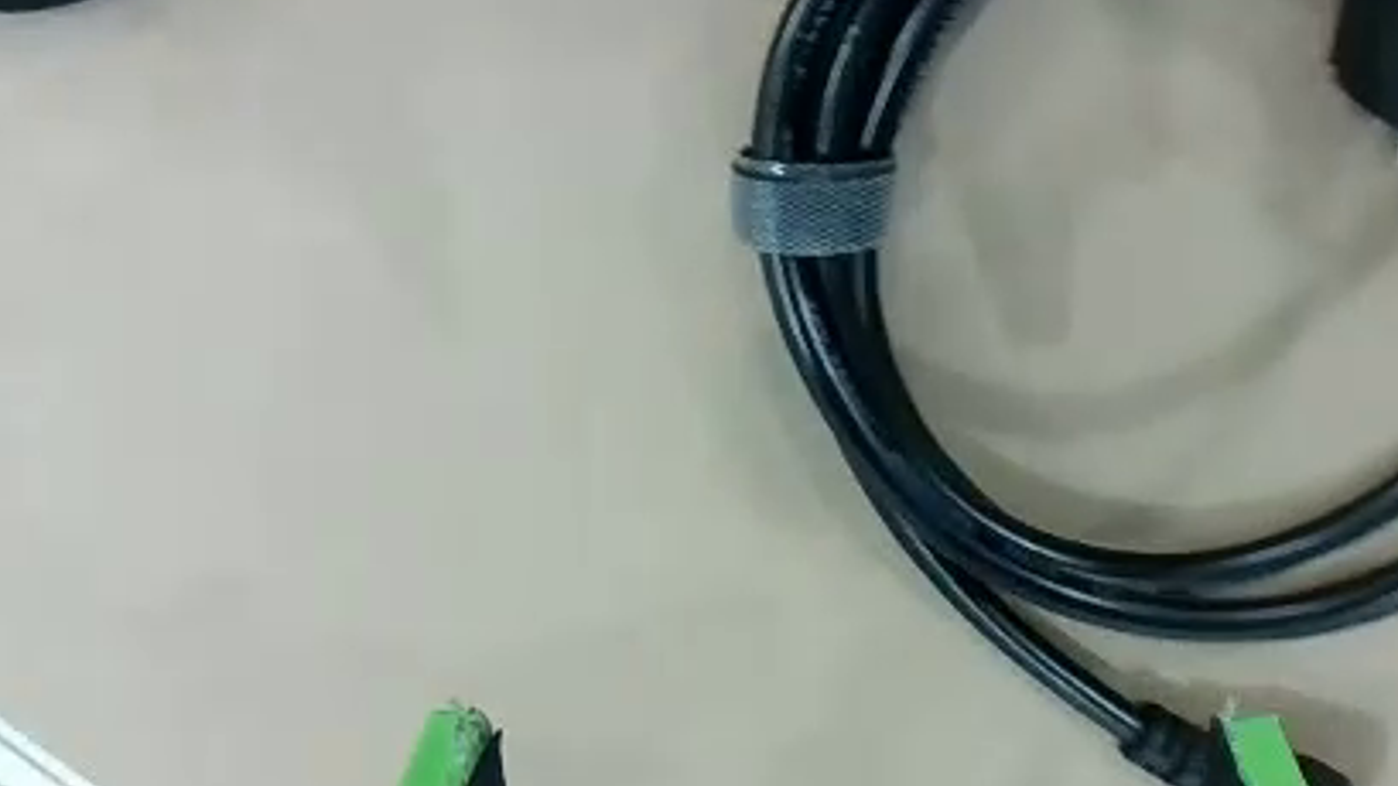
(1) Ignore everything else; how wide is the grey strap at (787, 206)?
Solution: about 0.5in
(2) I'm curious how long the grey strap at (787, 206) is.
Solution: about 0.8in
